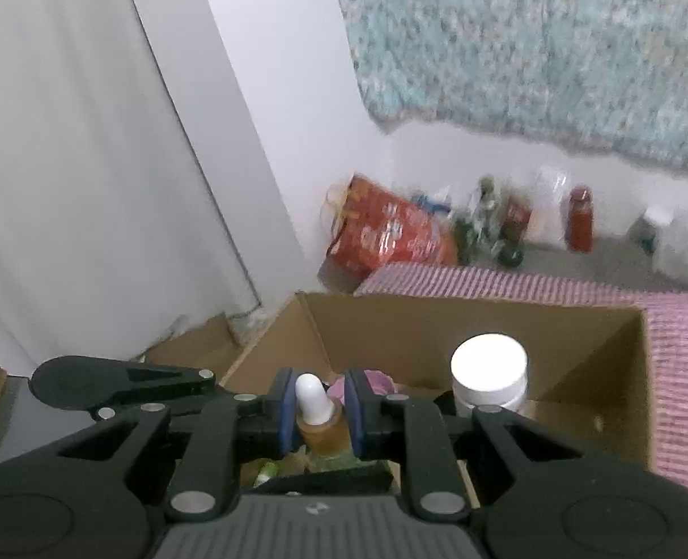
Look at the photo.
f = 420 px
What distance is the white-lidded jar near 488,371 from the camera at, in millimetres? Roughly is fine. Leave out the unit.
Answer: 265
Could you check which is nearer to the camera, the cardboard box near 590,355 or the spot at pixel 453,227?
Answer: cardboard box near 590,355
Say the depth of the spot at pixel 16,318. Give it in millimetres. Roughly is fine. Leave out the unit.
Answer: 846
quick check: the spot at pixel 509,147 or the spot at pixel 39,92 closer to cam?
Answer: spot at pixel 39,92
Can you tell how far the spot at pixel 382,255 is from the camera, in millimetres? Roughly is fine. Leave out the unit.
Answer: 1030
